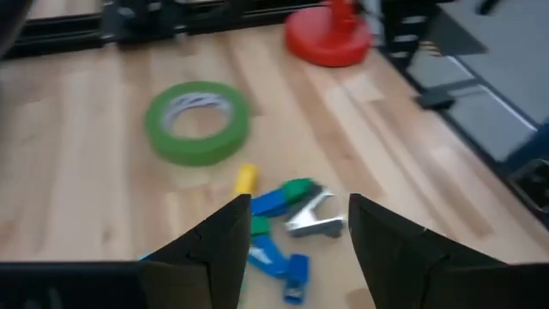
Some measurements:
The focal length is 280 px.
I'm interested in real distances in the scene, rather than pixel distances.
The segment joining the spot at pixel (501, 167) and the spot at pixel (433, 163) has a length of 0.081 m.
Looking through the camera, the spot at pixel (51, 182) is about 0.287 m away.
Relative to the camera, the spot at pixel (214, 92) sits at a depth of 0.352 m.
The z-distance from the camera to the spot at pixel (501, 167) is 0.331 m.
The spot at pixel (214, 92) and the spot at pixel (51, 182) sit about 0.200 m from each other.
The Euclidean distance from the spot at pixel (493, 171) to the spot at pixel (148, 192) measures 0.396 m.
